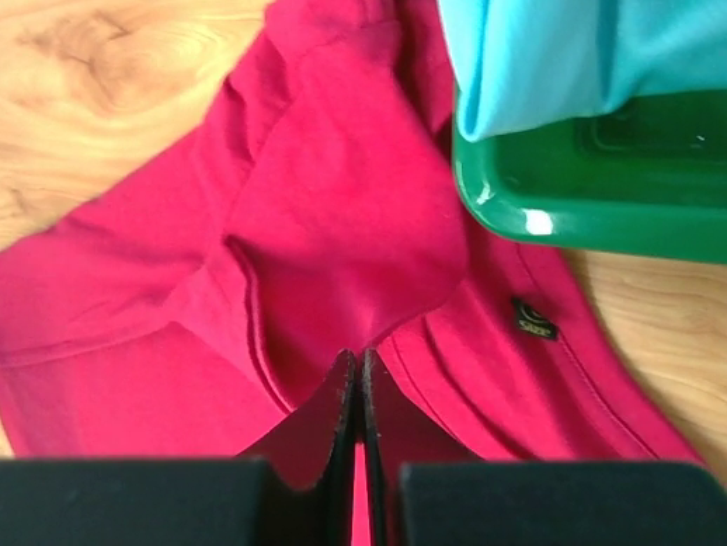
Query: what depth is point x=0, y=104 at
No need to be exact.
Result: Point x=0, y=104 sits about 16 in away.
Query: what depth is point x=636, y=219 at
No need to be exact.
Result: Point x=636, y=219 sits about 5 in away.
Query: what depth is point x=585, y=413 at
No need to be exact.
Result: Point x=585, y=413 sits about 8 in away.
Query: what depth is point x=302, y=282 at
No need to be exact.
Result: Point x=302, y=282 sits about 9 in away.
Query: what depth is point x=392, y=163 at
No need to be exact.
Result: Point x=392, y=163 sits about 8 in away.
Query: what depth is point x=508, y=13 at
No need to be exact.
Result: Point x=508, y=13 sits about 4 in away.
